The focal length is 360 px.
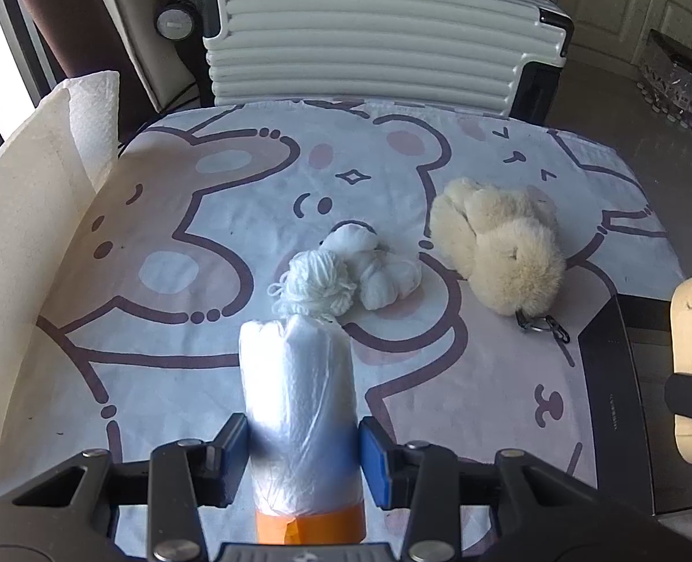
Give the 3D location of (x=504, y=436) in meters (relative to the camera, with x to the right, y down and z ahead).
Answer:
(0.115, 0.108, 0.226)

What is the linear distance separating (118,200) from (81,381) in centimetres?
23.4

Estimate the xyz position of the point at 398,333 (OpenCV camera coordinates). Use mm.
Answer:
(41, 40, 278)

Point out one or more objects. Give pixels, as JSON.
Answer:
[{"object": "cream plush toy", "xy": [499, 244]}]

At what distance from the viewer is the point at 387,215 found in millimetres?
346

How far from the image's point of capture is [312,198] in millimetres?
359

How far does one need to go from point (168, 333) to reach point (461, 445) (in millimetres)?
245

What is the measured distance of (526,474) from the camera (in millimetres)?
78

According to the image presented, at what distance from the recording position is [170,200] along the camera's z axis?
0.369 meters

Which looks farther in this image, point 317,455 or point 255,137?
point 255,137

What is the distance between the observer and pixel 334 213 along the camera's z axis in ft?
1.131

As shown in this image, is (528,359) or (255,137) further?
(255,137)

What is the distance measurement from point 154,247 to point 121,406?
164 mm

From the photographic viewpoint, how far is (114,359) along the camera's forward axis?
261 millimetres

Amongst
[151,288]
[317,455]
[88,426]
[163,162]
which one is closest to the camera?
[317,455]

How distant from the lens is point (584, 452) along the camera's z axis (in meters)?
0.213

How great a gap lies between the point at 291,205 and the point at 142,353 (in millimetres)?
198

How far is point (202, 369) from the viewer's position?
258 mm
